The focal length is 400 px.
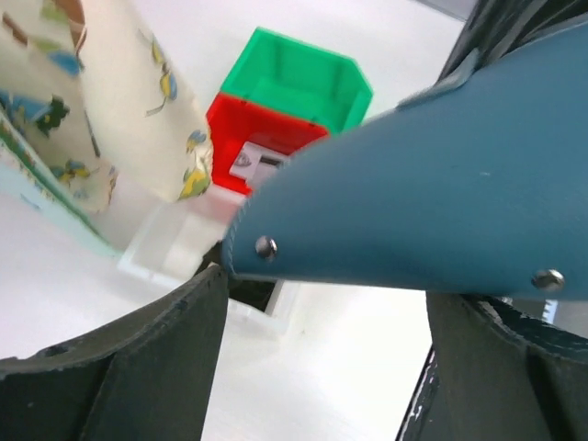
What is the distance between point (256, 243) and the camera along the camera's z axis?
0.128m

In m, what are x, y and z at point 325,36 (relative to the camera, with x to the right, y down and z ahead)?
(0.053, -0.304, 0.653)

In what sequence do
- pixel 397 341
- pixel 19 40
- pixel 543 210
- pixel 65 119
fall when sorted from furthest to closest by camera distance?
pixel 397 341
pixel 65 119
pixel 19 40
pixel 543 210

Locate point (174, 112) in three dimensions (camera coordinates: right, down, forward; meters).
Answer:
(-0.086, -0.078, 0.296)

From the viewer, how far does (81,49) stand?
23.1 cm

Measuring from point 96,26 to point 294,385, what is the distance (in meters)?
0.375

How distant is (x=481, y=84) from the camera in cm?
10.2

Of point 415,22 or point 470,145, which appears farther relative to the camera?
point 415,22

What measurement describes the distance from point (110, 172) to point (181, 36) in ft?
1.003

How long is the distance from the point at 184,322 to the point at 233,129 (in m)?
0.459

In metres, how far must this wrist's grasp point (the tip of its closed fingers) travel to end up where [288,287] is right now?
0.299

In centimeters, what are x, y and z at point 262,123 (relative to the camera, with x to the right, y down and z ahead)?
(-3.9, -12.3, 51.0)

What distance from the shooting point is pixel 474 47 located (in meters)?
0.125

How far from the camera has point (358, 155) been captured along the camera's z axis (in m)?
0.115

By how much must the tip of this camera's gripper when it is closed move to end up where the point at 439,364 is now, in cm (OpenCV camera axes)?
(3.5, 2.8, -2.4)

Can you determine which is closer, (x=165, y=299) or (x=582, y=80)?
(x=582, y=80)

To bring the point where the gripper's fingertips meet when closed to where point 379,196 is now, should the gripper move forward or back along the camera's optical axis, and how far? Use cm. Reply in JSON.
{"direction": "back", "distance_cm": 4.2}

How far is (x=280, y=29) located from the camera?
25.73 inches

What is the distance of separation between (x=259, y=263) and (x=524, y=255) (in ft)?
0.253

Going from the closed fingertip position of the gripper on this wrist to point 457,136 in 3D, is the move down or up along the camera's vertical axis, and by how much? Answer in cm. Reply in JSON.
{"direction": "up", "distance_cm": 4.1}

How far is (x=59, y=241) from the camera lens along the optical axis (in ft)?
1.632

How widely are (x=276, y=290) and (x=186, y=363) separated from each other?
367mm

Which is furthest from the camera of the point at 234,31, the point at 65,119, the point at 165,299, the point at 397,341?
the point at 234,31

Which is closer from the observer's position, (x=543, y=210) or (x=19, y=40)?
(x=543, y=210)

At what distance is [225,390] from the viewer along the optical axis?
1.432 ft

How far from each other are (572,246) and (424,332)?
1.367ft

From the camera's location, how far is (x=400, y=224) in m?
0.104
